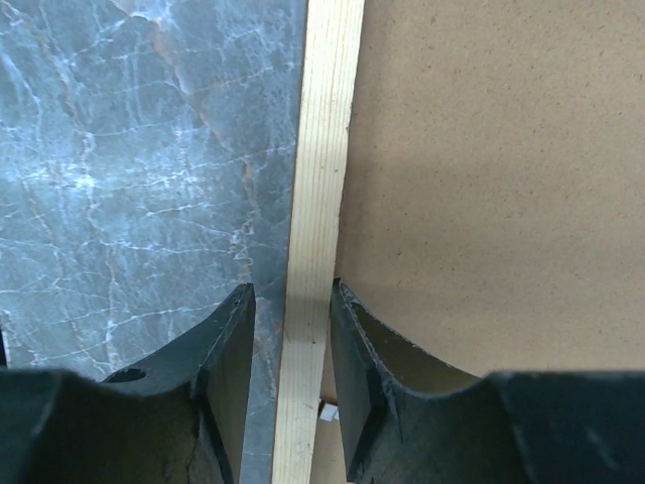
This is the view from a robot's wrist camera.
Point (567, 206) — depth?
15 centimetres.
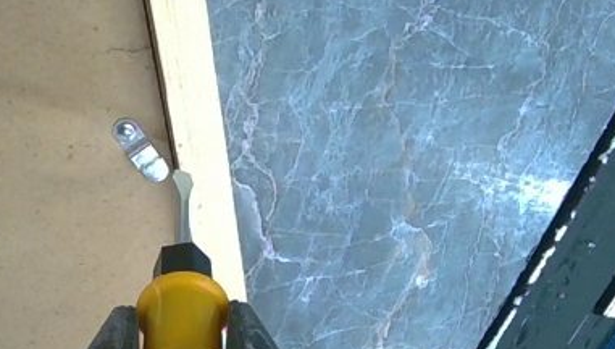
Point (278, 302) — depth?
26 centimetres.
